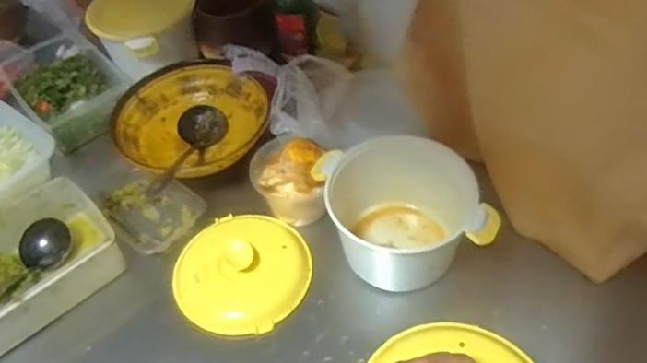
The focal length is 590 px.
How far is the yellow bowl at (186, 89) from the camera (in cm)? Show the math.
Endpoints: (111, 116), (269, 116)
Real size ≈ 23.4 cm
Size in the image = 269 − 111 = 158 px
Depth = focal length × real size / size in the image = 590 × 23.4 / 158 = 87.4 cm
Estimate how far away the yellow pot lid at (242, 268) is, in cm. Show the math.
Endpoints: (171, 276), (312, 276)
Real size ≈ 17.8 cm
Size in the image = 312 − 171 = 141 px
Depth = focal length × real size / size in the image = 590 × 17.8 / 141 = 74.5 cm
